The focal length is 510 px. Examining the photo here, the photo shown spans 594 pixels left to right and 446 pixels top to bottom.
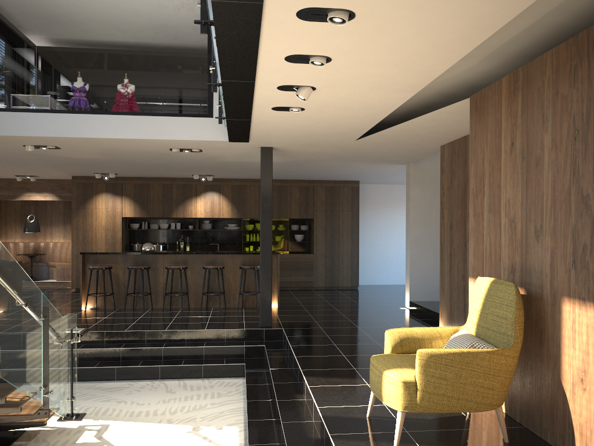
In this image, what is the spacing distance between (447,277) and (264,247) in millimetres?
2675

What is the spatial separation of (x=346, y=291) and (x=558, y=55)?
9253 mm

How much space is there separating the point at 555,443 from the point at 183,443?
3.15m

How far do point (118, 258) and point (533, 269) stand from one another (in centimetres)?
757

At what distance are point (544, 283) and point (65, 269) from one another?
39.9 ft

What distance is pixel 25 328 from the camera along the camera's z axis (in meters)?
4.36

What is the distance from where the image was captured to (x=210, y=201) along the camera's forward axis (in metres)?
12.4

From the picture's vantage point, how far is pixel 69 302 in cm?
1018

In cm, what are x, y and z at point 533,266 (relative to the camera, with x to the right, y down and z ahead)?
(171, 26, 370)

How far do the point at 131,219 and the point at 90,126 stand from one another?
625 cm

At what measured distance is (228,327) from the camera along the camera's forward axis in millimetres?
7617

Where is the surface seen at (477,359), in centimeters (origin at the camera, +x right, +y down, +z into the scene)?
(118, 85, 337)

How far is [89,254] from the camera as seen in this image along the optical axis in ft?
30.6

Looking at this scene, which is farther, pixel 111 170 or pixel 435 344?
pixel 111 170

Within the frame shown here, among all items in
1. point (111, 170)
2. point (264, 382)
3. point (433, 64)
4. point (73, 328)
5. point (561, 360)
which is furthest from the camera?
point (111, 170)

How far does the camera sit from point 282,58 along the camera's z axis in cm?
373

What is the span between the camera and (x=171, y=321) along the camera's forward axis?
8124mm

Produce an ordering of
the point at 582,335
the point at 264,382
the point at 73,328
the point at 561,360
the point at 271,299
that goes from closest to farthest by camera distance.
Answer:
1. the point at 582,335
2. the point at 561,360
3. the point at 73,328
4. the point at 264,382
5. the point at 271,299

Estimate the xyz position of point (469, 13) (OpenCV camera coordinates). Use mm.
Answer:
(989, -1238, 2947)

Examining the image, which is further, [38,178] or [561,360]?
[38,178]

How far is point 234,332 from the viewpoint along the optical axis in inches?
295

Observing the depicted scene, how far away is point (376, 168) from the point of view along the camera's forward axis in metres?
10.3

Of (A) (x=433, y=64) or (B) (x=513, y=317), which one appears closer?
(B) (x=513, y=317)
